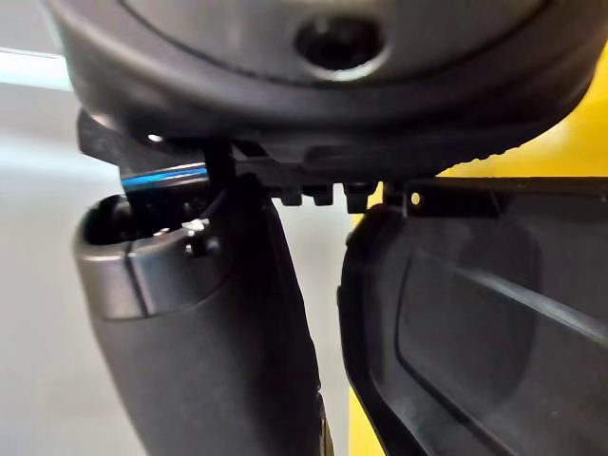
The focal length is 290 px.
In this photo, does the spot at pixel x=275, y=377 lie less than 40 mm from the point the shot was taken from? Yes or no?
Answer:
no
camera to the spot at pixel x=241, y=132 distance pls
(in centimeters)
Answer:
Approximately 5.8 cm.
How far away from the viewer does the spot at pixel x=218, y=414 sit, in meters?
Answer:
The camera is 0.063 m from the spot at pixel x=218, y=414.
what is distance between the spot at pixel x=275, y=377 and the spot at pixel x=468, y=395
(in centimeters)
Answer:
Around 10.5 cm, point to point.
